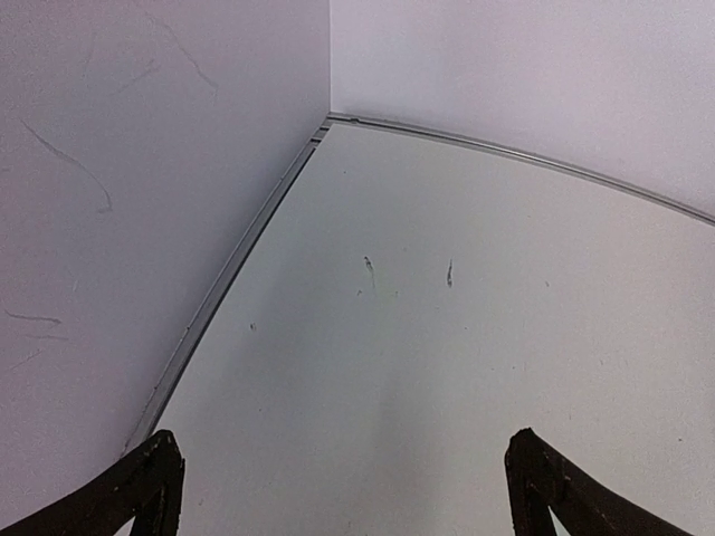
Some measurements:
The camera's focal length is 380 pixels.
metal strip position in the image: (225, 290)
